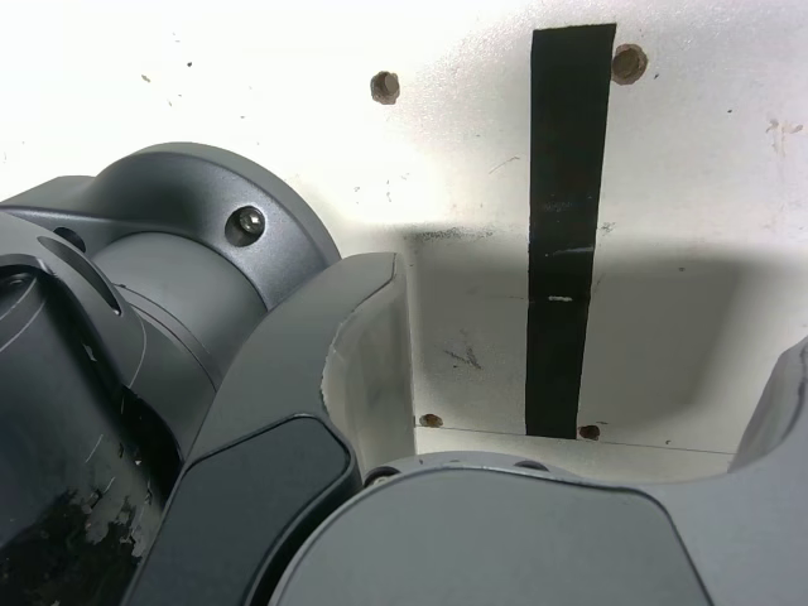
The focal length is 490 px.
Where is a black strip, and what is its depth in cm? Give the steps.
Pixel: (564, 227)
Opposite edges: (529, 226), (596, 232)
Apparent size = √((596 - 529)² + (232 - 226)²) = 67 px
Physical size ≈ 2.0 cm
Distance from the camera = focal length · physical size / apparent size = 490 · 2.0 / 67 = 14.6 cm
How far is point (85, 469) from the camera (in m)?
0.10
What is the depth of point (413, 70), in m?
0.14
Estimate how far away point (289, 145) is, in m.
0.16
